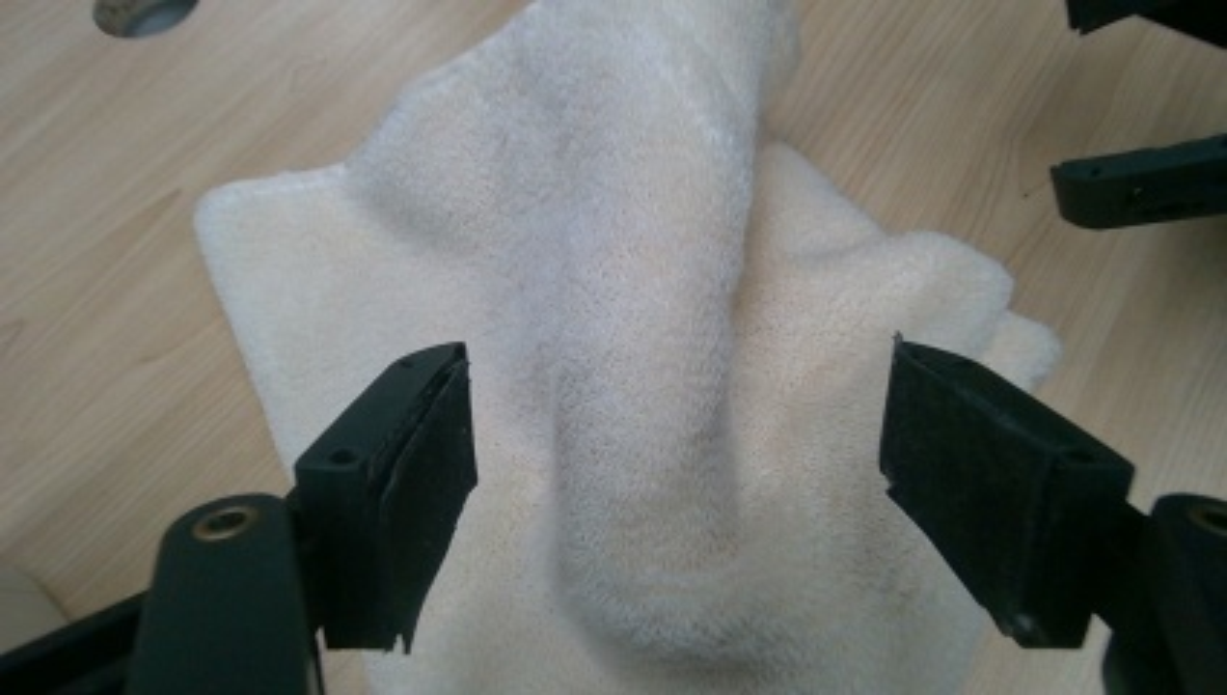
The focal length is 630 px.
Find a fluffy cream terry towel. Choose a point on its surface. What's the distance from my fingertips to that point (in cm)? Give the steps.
Where the fingertips would meet: at (667, 389), depth ≈ 11.4 cm
Fluffy cream terry towel: at (603, 201), depth ≈ 15.4 cm
Ahead = object depth − fingertip depth = 15.4 − 11.4 = 4.0 cm
Right of the fingertips ≈ -1.2 cm
Down from the fingertips ≈ -4.3 cm
Straight-line distance = √(ahead² + right² + down²) = √(4.0² + (-1.2)² + (-4.3)²) = 6.0 cm
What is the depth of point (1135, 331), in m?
0.22
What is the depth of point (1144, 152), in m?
0.17
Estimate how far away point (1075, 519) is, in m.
0.07
